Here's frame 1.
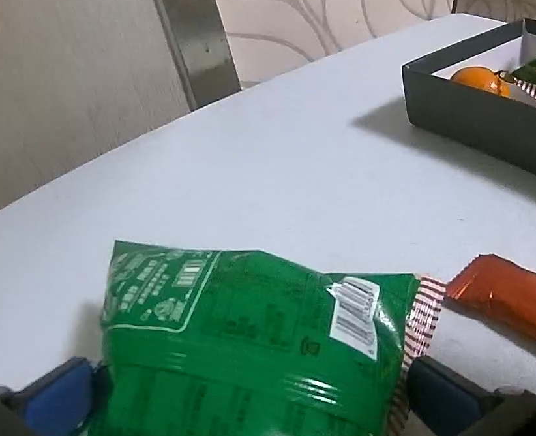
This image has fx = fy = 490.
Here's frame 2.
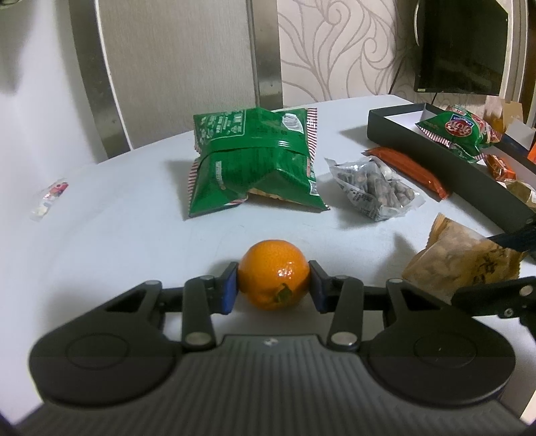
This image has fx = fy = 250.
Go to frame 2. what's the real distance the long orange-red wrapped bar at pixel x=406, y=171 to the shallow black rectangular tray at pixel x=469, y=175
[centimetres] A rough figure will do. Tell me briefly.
About 8 cm.
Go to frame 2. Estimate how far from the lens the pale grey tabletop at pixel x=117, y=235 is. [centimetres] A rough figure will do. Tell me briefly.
It's roughly 21 cm from the lens.
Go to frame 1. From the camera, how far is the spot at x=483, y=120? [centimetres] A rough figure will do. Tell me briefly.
Roughly 26 cm from the viewpoint.
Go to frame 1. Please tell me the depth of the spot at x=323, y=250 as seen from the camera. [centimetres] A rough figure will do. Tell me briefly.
Its depth is about 24 cm.
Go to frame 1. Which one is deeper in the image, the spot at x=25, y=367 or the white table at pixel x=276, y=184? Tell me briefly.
The white table at pixel x=276, y=184 is more distant.
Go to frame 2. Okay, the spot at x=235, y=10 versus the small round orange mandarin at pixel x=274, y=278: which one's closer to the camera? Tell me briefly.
Closer: the small round orange mandarin at pixel x=274, y=278
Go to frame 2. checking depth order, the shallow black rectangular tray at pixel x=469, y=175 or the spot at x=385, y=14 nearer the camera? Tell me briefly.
The shallow black rectangular tray at pixel x=469, y=175, it seems.
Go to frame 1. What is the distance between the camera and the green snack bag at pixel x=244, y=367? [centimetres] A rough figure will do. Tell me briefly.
12 cm.
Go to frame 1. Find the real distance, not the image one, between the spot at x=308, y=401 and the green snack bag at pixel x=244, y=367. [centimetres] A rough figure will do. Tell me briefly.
Straight line: 2 cm.
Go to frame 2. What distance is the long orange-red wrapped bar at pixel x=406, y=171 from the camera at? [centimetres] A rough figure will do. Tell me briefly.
Around 25 cm.
